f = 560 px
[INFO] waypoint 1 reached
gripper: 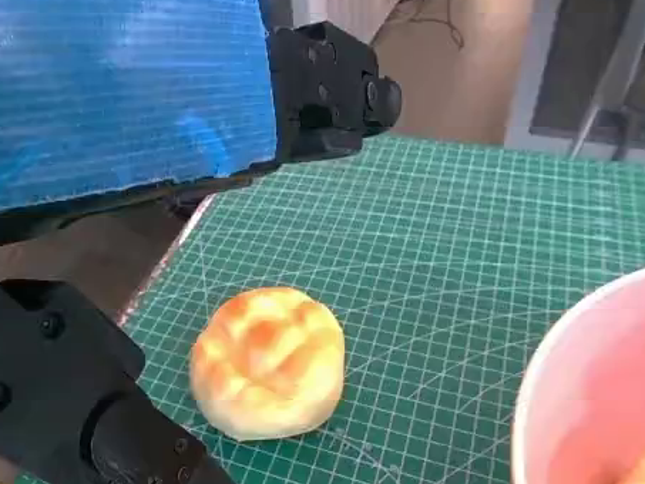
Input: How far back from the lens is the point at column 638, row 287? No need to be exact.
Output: Estimated at 21 centimeters.
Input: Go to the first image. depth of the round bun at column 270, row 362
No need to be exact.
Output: The camera is 25 centimeters from the round bun at column 270, row 362.
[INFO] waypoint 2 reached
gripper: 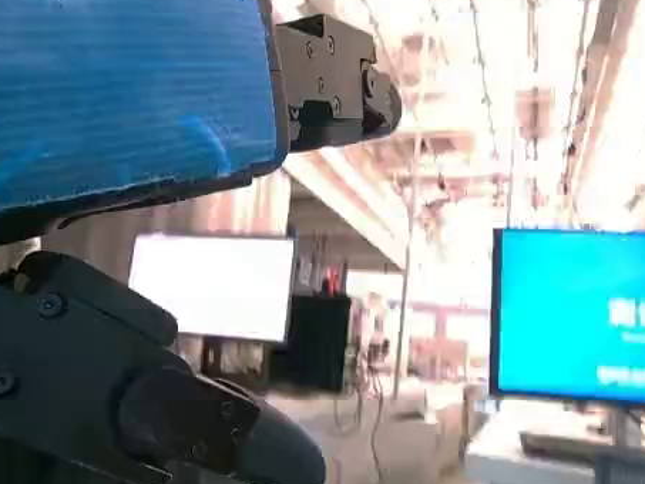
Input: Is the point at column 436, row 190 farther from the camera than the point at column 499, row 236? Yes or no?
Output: Yes
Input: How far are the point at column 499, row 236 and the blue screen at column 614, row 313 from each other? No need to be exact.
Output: 29 centimeters
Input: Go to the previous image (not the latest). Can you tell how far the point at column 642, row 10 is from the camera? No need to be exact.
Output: The point at column 642, row 10 sits about 99 centimeters away.
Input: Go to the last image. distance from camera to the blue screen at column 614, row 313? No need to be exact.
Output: Close to 125 centimeters.
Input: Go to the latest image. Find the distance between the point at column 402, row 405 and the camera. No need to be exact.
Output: 262 centimeters, roughly.
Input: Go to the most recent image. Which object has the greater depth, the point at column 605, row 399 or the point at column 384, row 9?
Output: Looks like the point at column 384, row 9.
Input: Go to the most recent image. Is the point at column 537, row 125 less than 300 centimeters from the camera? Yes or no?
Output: No
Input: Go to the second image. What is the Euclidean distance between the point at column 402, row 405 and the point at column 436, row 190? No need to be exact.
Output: Looks like 299 centimeters.
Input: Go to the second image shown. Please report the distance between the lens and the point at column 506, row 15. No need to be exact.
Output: Maybe 385 centimeters.
